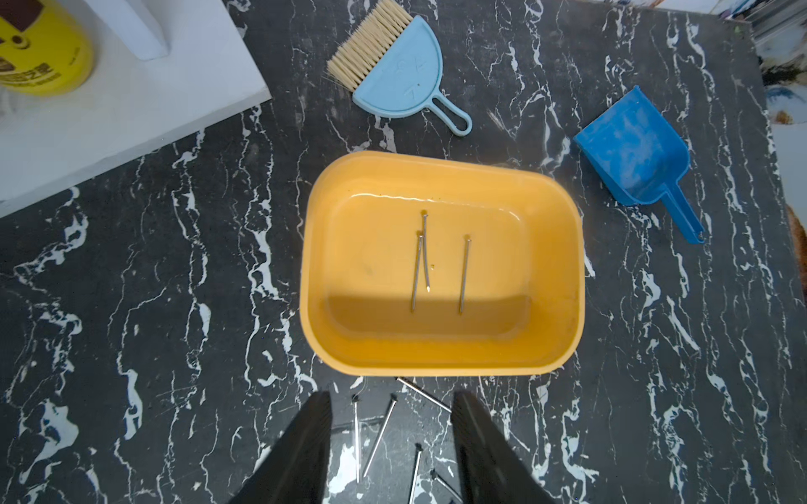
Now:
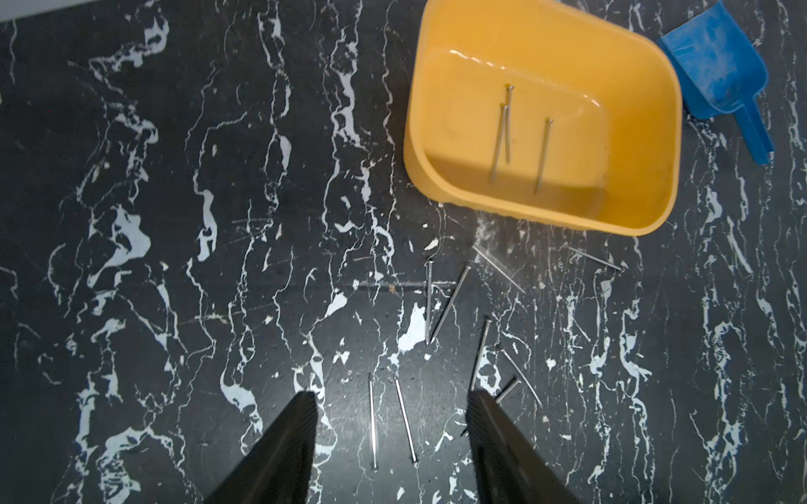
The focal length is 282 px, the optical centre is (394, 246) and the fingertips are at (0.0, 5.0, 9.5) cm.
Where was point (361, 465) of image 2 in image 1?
out of view
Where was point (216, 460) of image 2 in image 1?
out of view
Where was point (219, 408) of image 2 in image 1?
out of view
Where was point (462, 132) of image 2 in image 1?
[380, 267]
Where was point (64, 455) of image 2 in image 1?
out of view
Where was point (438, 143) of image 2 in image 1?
[356, 282]
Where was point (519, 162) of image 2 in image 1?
[439, 286]
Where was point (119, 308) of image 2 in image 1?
[50, 500]
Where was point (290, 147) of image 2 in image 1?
[209, 312]
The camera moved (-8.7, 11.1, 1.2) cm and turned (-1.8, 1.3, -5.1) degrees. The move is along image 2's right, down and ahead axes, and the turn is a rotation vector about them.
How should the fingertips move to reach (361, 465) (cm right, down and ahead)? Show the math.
Match in image 1: out of view, so can't triangulate
Depth by eye ≈ 23.9 cm
Right of the camera ≈ -2.8 cm
Down from the camera ≈ 17.4 cm
Offset = (right, down, depth) - fingertips = (-2.8, 17.4, 23.9) - (0.0, 5.0, 9.5) = (-2.8, 12.4, 14.4) cm
Between the fingers? no
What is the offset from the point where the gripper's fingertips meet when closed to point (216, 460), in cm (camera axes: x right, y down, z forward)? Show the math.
Match in image 1: out of view, so can't triangulate
Depth by eye ≈ 21.6 cm
Right of the camera ≈ -13.6 cm
Down from the camera ≈ 15.4 cm
Offset = (right, down, depth) - fingertips = (-13.6, 15.4, 21.6) - (0.0, 5.0, 9.5) = (-13.6, 10.4, 12.1) cm
Between the fingers? no
